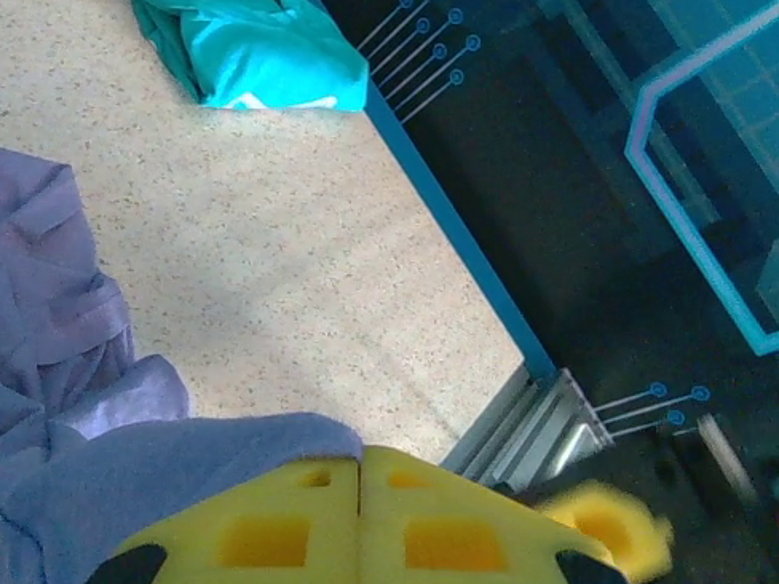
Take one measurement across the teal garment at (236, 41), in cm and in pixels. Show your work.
Actual size ≈ 23.1 cm
Opposite edges: (141, 29), (362, 58)
Size in the image = √((362 - 141)² + (58 - 29)²) = 223 px
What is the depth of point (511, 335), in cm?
73.4
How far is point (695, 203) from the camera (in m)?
0.62
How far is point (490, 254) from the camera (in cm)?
77.1
